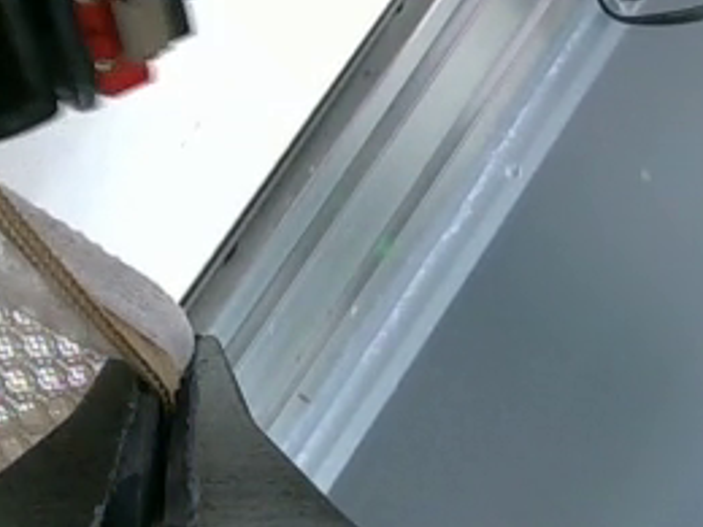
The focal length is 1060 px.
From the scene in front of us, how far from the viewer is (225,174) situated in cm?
34.9

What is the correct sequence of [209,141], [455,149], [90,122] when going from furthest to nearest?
[455,149] → [209,141] → [90,122]

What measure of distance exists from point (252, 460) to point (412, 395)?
0.337m

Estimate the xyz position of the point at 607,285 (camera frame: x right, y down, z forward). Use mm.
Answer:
(112, 9, 490)

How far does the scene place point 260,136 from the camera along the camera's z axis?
1.163 feet

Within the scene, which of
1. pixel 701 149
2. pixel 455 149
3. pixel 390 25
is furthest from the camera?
pixel 701 149

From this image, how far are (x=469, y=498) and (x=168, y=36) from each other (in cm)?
36.2

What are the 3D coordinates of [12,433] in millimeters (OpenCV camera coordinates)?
(-50, 25, 153)

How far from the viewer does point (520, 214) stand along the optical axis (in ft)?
1.450

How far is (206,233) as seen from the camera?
350mm

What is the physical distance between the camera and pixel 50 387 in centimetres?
15.3

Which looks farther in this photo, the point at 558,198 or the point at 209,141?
the point at 558,198

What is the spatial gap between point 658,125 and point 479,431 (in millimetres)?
157

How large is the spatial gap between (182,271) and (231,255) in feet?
0.064

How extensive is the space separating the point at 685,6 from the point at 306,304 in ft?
0.724

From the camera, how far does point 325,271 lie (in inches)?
15.19

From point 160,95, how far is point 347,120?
0.076m

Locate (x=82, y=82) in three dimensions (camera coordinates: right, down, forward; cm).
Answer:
(-3.6, -2.5, 14.0)

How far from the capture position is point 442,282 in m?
0.423

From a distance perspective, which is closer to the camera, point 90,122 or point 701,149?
point 90,122

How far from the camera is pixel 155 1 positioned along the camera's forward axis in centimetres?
13.6

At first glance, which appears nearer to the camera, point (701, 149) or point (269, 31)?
point (269, 31)

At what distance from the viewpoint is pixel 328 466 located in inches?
16.16
